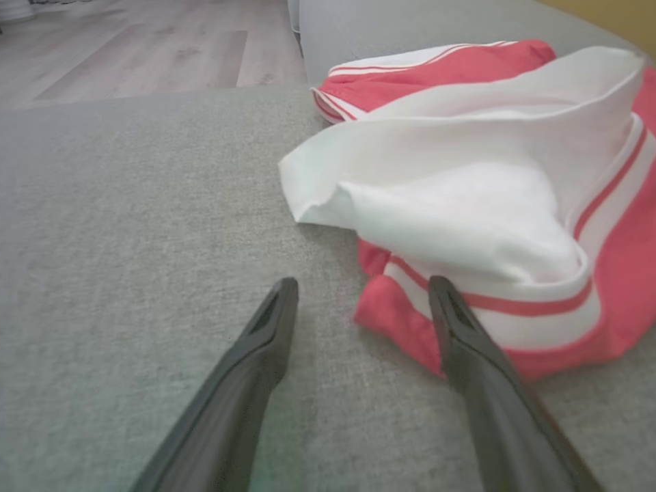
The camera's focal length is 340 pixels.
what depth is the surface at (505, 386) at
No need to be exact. 6 cm
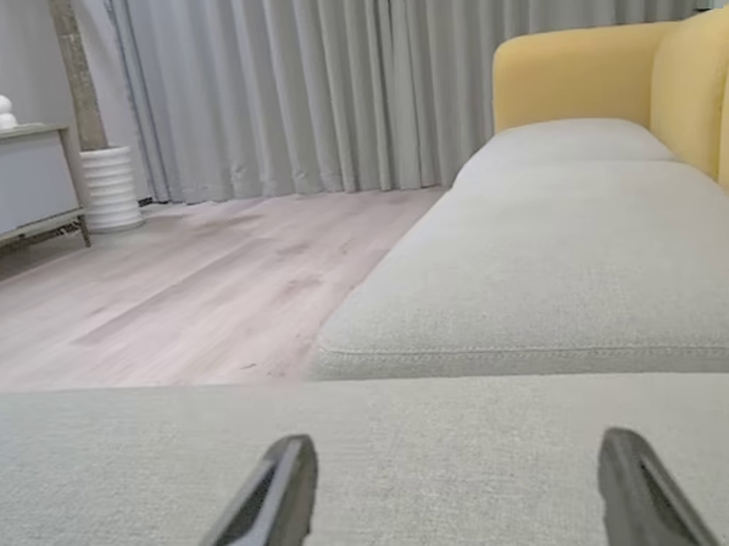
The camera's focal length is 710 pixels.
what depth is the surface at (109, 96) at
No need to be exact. 414 cm
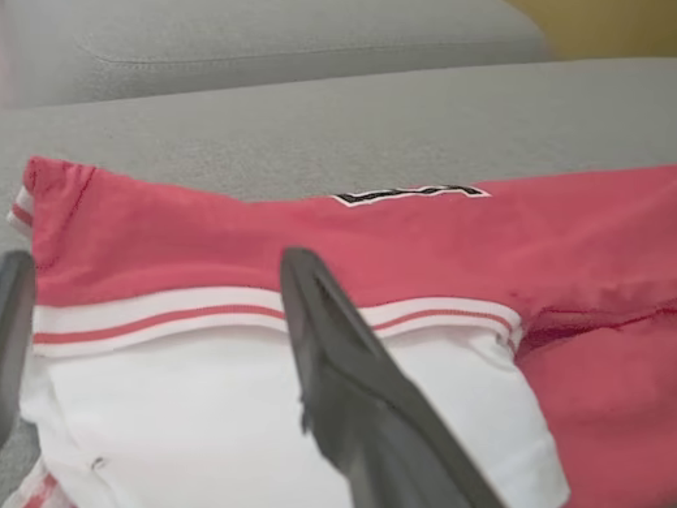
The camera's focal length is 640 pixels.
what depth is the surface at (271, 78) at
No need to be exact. 61 cm
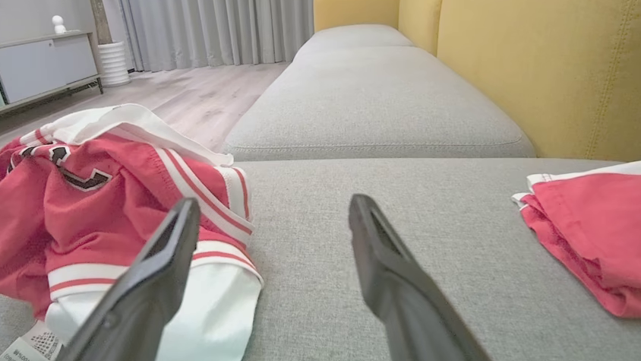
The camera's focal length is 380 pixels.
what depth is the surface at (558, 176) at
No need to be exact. 36 cm
